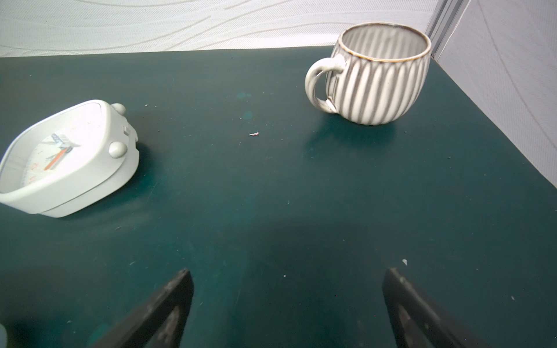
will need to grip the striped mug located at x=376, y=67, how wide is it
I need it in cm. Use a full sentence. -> The striped mug located at x=376, y=67 measures 9.9 centimetres across.
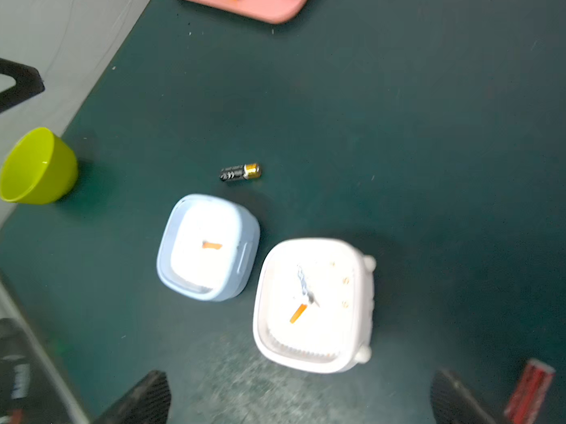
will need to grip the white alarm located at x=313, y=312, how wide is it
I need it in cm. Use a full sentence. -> The white alarm located at x=313, y=312 measures 9.4 centimetres across.
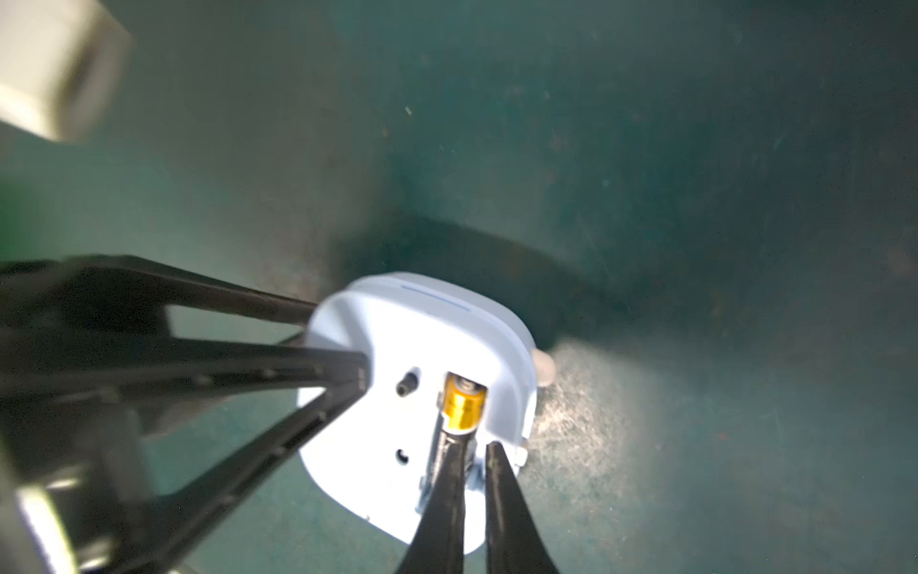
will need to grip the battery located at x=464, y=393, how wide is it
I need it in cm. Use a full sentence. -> The battery located at x=464, y=393 measures 1.3 centimetres across.
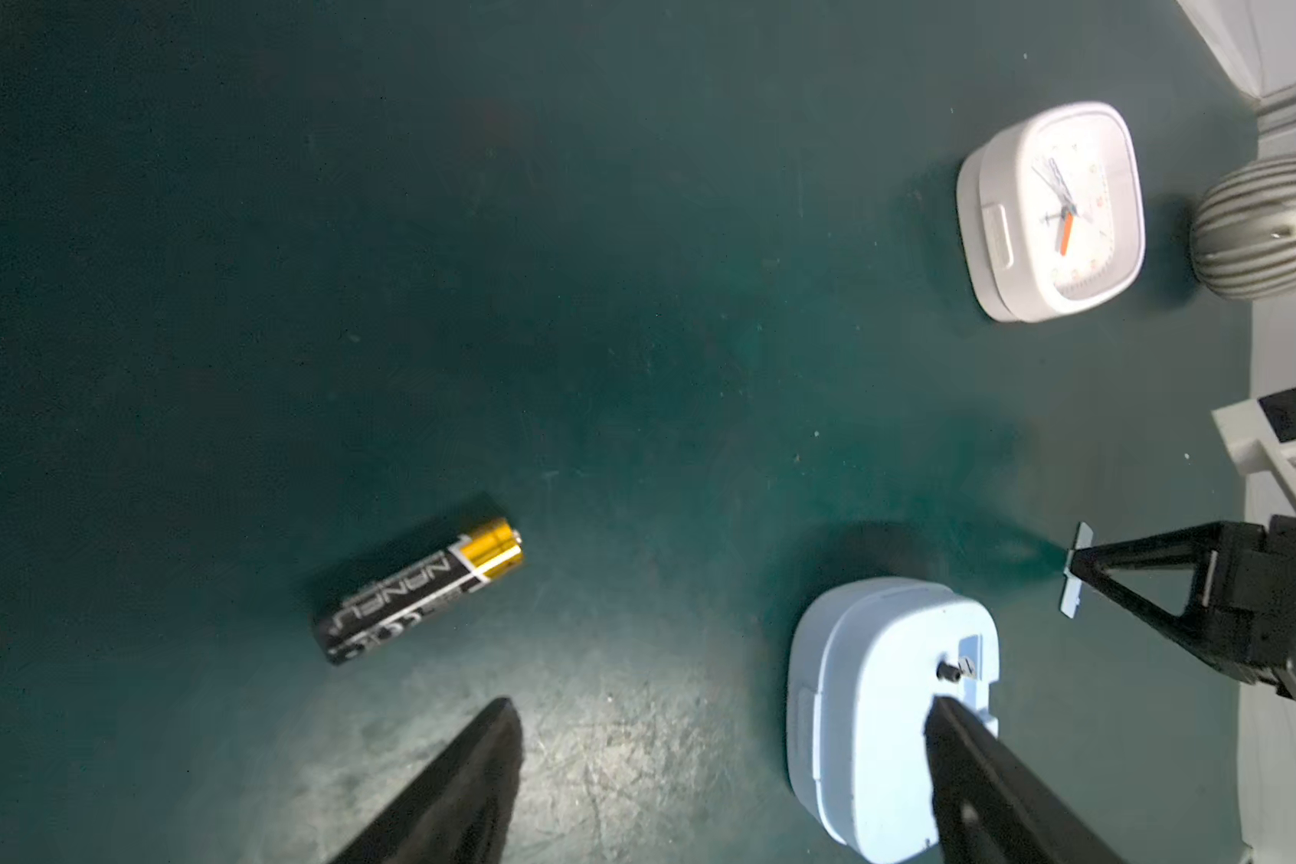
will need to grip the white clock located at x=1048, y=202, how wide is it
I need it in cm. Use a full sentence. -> The white clock located at x=1048, y=202 measures 9.2 centimetres across.
